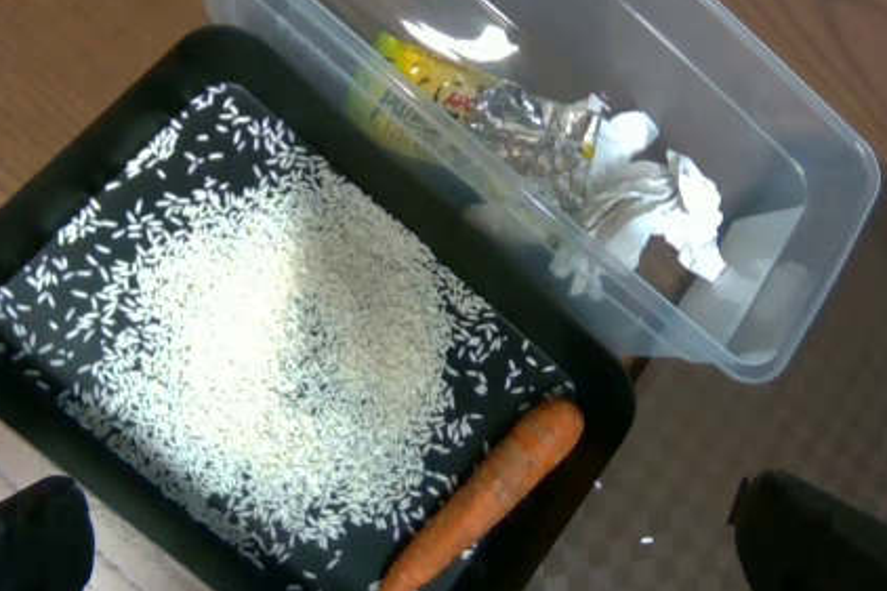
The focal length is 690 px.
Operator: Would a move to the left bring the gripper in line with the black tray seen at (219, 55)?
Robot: Yes.
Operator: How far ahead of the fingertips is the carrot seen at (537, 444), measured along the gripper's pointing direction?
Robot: 181 millimetres.
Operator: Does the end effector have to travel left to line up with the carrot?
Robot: No.
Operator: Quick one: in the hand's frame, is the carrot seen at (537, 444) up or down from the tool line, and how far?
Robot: Down 144 millimetres.
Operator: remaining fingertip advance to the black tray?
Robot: 261 millimetres.
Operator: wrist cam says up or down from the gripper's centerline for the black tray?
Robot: Up.
